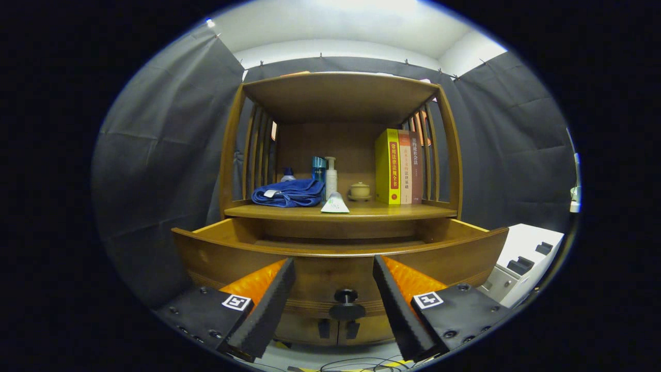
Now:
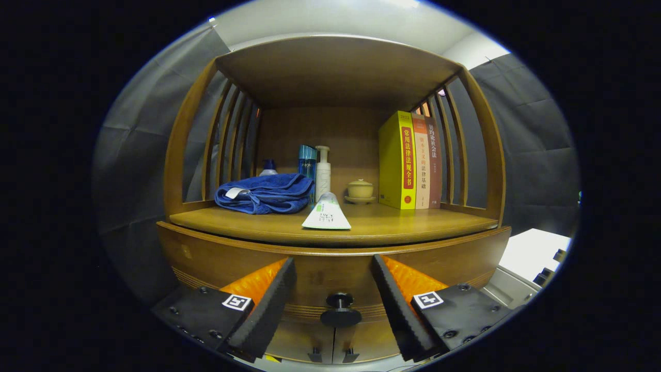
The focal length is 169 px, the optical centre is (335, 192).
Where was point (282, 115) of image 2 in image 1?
[296, 130]
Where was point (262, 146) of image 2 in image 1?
[281, 156]
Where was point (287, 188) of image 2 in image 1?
[307, 190]
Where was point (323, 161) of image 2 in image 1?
[331, 168]
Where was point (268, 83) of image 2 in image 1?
[285, 106]
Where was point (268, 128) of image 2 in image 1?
[285, 141]
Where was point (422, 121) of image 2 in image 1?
[406, 136]
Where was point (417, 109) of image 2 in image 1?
[406, 123]
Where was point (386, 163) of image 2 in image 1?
[380, 169]
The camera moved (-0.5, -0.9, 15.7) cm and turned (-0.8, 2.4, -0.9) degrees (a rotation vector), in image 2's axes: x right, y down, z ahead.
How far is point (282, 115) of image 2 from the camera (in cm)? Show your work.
In image 1: (296, 130)
Lens distortion: too large to triangulate
Estimated depth ~ 56.0 cm
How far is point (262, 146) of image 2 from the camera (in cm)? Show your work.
In image 1: (281, 156)
Lens distortion: too large to triangulate
Estimated depth ~ 57.0 cm
